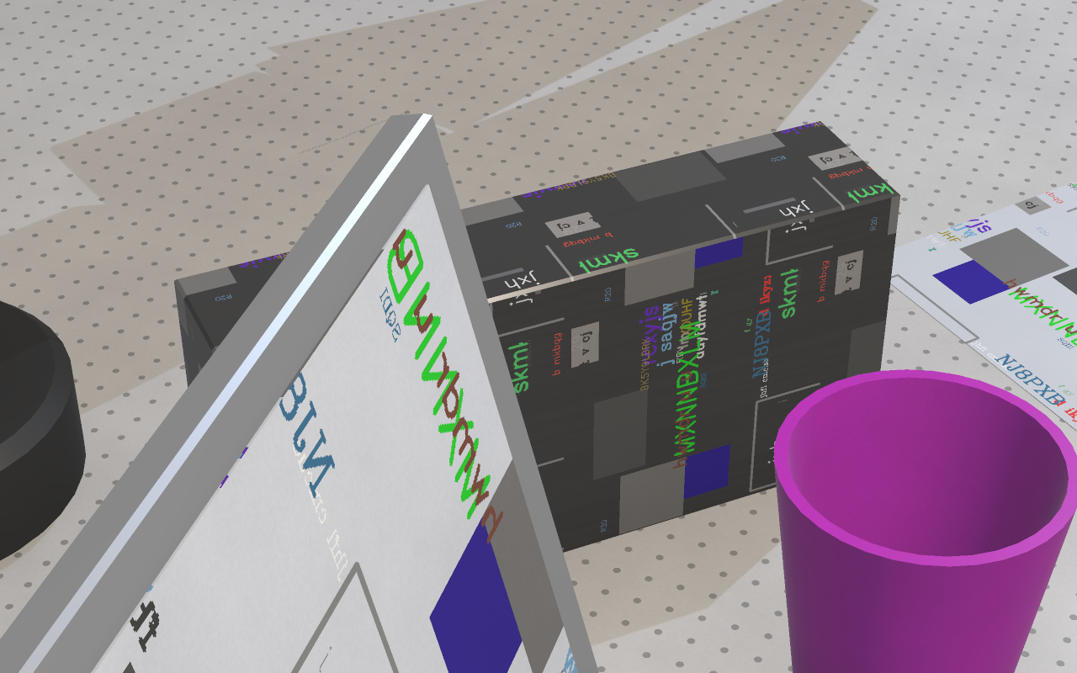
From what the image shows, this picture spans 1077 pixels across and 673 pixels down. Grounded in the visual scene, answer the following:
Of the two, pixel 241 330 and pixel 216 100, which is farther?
pixel 216 100

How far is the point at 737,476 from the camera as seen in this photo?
0.565 metres

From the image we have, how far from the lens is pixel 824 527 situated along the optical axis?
0.446 metres

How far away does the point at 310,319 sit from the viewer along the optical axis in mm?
315

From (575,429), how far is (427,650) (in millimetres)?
187

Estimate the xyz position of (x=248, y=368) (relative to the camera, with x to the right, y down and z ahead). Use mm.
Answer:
(-41, 4, 299)

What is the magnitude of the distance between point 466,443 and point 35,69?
445 mm

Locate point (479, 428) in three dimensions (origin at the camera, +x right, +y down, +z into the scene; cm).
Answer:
(-1.0, 1.6, 36.8)

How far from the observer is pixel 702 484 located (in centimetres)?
56.1

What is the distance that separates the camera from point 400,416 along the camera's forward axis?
34.0 cm

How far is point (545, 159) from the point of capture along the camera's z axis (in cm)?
70.9

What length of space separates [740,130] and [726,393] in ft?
0.650

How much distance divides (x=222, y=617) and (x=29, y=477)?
0.880 feet

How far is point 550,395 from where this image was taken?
20.48 inches

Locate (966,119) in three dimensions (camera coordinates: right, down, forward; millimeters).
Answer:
(146, -74, 729)

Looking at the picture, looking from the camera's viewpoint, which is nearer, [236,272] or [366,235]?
[366,235]

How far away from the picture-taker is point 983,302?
642 millimetres

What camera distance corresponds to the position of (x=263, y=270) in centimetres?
50.6

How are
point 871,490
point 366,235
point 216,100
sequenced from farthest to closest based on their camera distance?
point 216,100, point 871,490, point 366,235

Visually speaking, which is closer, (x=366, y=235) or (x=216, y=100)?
(x=366, y=235)

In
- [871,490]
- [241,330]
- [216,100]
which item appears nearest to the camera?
[241,330]

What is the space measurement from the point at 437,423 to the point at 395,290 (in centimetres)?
2.6

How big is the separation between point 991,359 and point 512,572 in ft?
0.912
